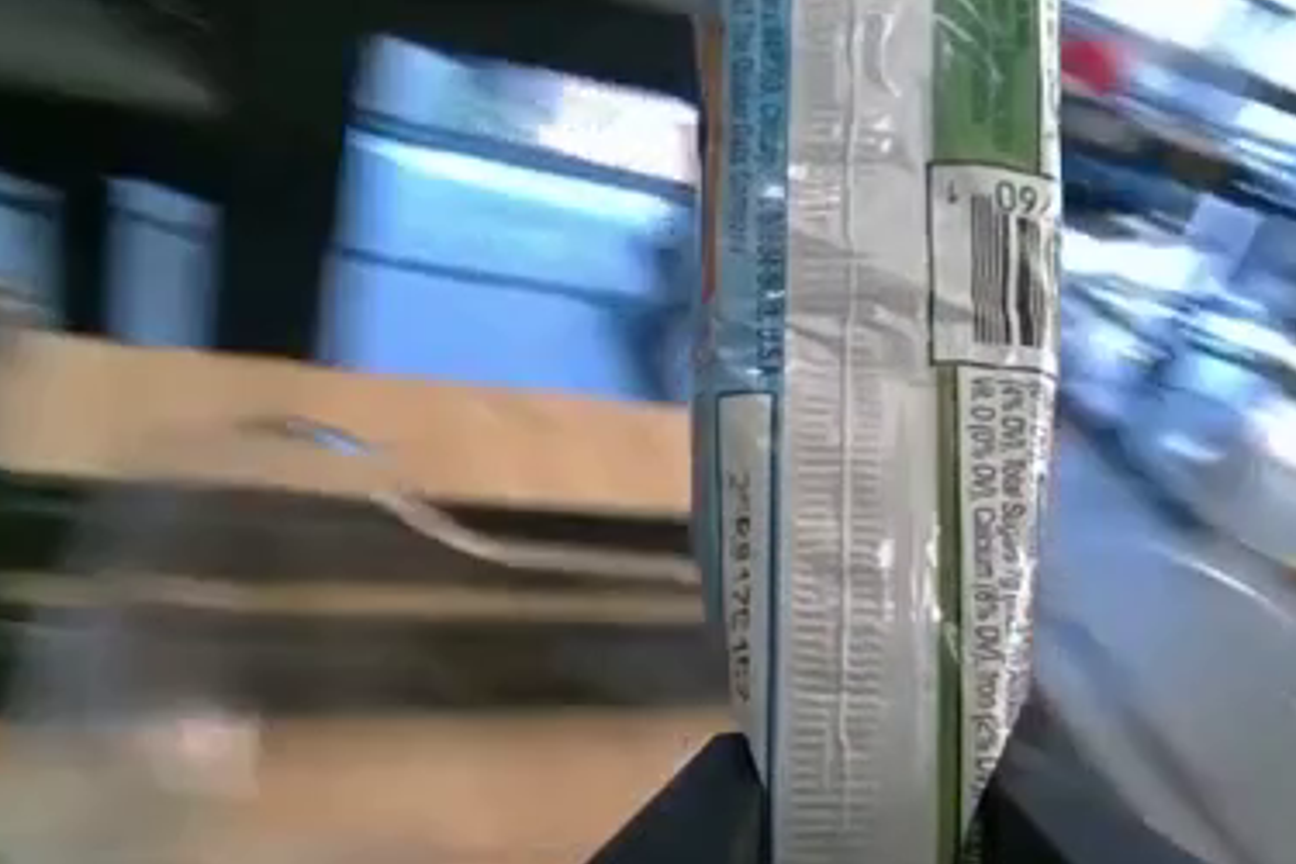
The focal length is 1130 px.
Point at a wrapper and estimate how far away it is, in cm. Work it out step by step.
Position in the image: (879, 60)
Endpoints: (708, 578), (1030, 581)
Size in pixels = sqrt((1030 - 708)^2 + (581 - 578)^2) = 322 px
Real size: about 2.6 cm
Depth = focal length * real size / size in pixels = 1130 * 2.6 / 322 = 9.1 cm
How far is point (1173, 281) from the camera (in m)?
2.966
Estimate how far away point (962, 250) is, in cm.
9.1
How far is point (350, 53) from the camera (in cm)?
48.8
